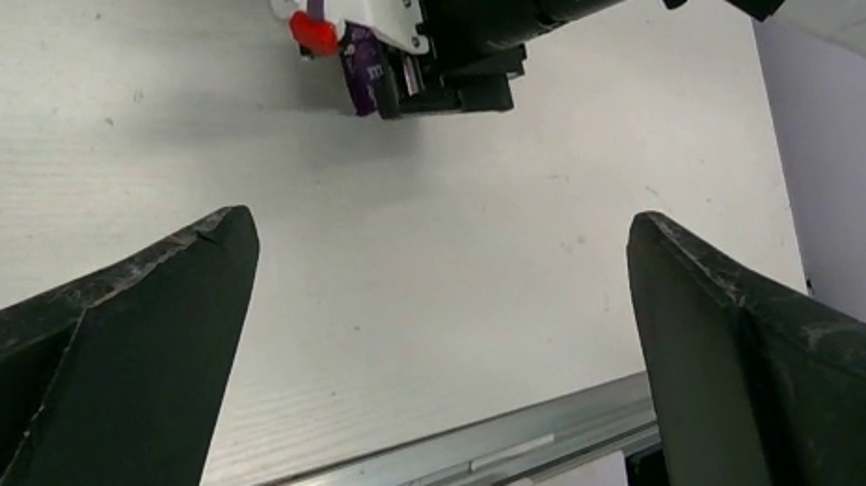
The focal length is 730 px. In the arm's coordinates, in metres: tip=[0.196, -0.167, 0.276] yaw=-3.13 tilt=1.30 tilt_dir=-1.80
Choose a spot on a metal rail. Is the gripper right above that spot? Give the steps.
Metal rail: at (442, 481)
Spot straight below the gripper: (90, 314)
Offset right in the picture ≈ 0.213 m
Offset up in the picture ≈ -0.086 m
Picture right, in the arm's axes = (cos(yaw), sin(yaw)) = (cos(-3.13), sin(-3.13)) = (-1.000, -0.012)
Picture up, in the arm's axes = (-sin(yaw), cos(yaw)) = (0.012, -1.000)
Move = offset right * picture right + offset up * picture up = 0.213 * (-1.000, -0.012) + (-0.086) * (0.012, -1.000) = (-0.214, 0.083) m
New position = tip + move = (0.196, -0.167) + (-0.214, 0.083) = (-0.018, -0.084) m
Length of the move = sqrt((-0.214)^2 + 0.083^2) = 0.230 m
Lined up (within 0.02 m)? 0.230 >= 0.02, so no
